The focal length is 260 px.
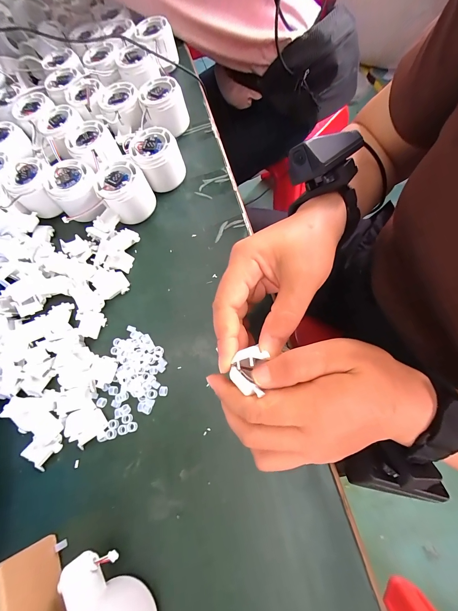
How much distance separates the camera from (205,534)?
0.21 meters

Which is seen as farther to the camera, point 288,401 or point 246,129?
point 246,129

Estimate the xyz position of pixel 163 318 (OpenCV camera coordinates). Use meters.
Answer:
(-0.071, 0.014, 0.286)

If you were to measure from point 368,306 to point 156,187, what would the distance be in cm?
31.6

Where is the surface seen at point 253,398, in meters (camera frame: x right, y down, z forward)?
(0.016, 0.060, 0.169)

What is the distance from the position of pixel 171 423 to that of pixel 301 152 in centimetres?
25.9

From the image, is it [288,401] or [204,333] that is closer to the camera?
[288,401]

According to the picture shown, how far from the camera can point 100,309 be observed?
0.966 ft

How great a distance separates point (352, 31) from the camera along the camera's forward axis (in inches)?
20.30

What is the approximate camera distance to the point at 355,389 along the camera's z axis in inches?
6.29

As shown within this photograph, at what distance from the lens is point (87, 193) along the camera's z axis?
0.31 meters

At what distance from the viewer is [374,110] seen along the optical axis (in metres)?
0.28

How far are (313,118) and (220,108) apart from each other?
0.766 feet

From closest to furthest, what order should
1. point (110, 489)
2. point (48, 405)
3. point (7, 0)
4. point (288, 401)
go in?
point (288, 401) → point (110, 489) → point (48, 405) → point (7, 0)

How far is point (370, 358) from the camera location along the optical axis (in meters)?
0.17

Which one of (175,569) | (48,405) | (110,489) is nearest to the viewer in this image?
(175,569)

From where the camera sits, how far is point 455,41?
18.3 centimetres

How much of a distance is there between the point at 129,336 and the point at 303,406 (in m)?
0.20

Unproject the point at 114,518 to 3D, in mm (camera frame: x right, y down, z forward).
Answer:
(-99, 185, 229)

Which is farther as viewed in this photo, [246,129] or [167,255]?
[246,129]

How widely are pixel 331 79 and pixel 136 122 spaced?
0.42 metres

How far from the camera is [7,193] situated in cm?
31.7

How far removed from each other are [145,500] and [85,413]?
96mm
